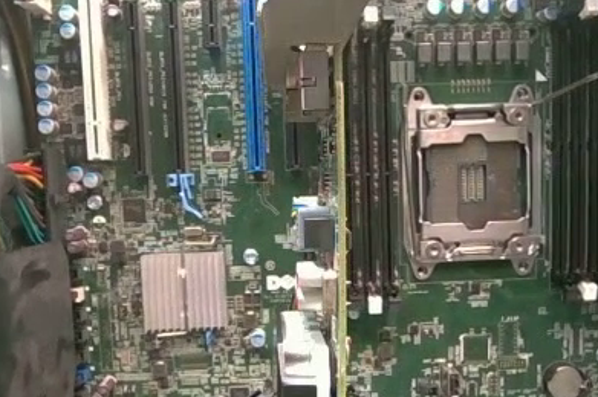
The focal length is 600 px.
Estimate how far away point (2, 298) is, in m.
0.23
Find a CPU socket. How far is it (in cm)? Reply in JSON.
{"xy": [471, 174], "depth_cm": 32.3}
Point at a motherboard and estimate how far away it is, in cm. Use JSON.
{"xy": [485, 205], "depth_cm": 32.4}
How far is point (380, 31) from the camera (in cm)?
30.9
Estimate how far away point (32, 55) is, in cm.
31.4
